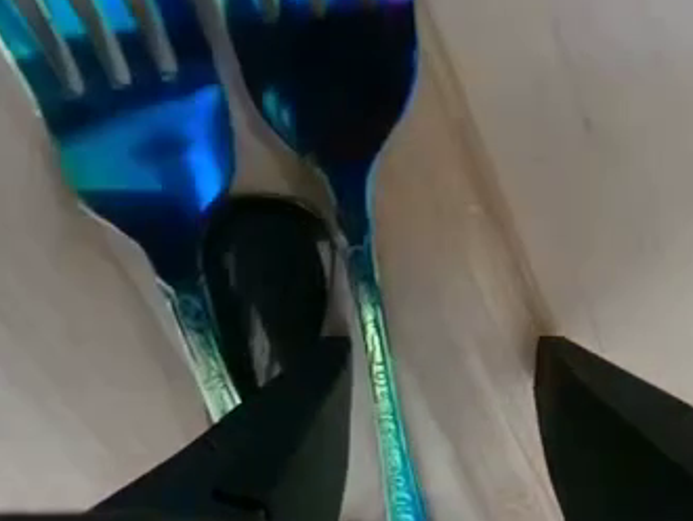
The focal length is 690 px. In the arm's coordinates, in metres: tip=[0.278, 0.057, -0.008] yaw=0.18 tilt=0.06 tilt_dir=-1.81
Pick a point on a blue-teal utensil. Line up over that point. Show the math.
Blue-teal utensil: pixel (324, 57)
Spot straight below the gripper: (460, 363)
Gap right in the picture ≈ -0.019 m
Gap up in the picture ≈ 0.049 m
Picture right, in the arm's axes = (cos(yaw), sin(yaw)) = (cos(0.18), sin(0.18)) = (0.984, 0.179)
Picture up, in the arm's axes = (-sin(yaw), cos(yaw)) = (-0.179, 0.984)
Move = gap right × picture right + gap up × picture up = -0.019 × (0.984, 0.179) + 0.049 × (-0.179, 0.984) = (-0.027, 0.045) m
Target = tip + move = (0.278, 0.057) + (-0.027, 0.045) = (0.251, 0.102) m
Distance to move = √((-0.027)² + 0.045²) = 0.052 m
Lined up before moving (within 0.02 m)? 0.052 ≥ 0.02, so no
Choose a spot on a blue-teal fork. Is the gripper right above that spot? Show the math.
Blue-teal fork: pixel (106, 49)
Spot straight below the gripper: (460, 363)
Gap right in the picture ≈ -0.047 m
Gap up in the picture ≈ 0.050 m
Picture right, in the arm's axes = (cos(yaw), sin(yaw)) = (cos(0.18), sin(0.18)) = (0.984, 0.179)
Picture up, in the arm's axes = (-sin(yaw), cos(yaw)) = (-0.179, 0.984)
Move = gap right × picture right + gap up × picture up = -0.047 × (0.984, 0.179) + 0.050 × (-0.179, 0.984) = (-0.055, 0.041) m
Target = tip + move = (0.278, 0.057) + (-0.055, 0.041) = (0.223, 0.098) m
Distance to move = √((-0.055)² + 0.041²) = 0.069 m
Lined up (within 0.02 m)? 0.069 ≥ 0.02, so no
